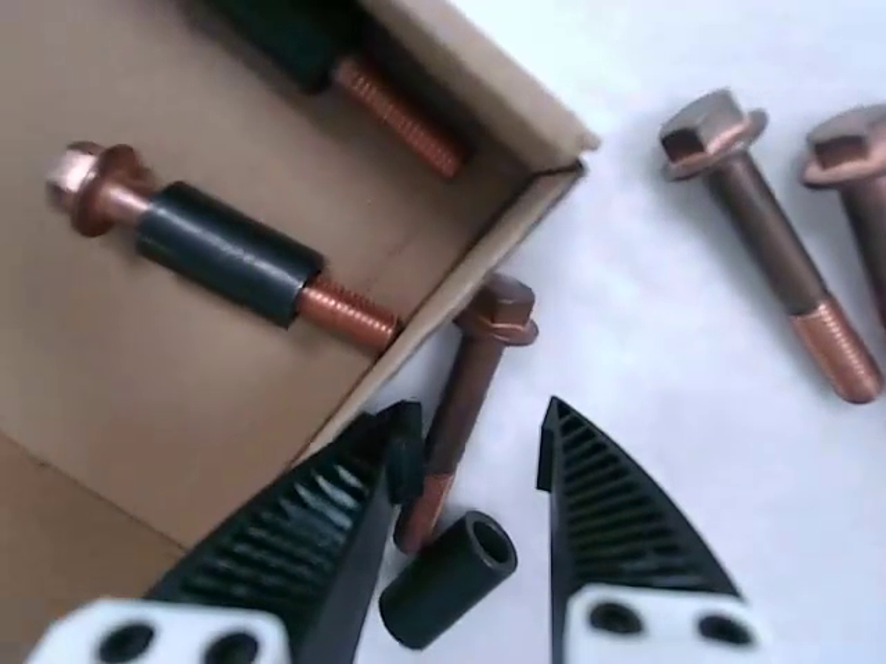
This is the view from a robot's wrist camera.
Q1. Let's figure out how wide the loose black sleeve is.
A1. Roughly 1.9 cm.

Q2. Say the depth of the cardboard box.
A2. Roughly 16.7 cm.

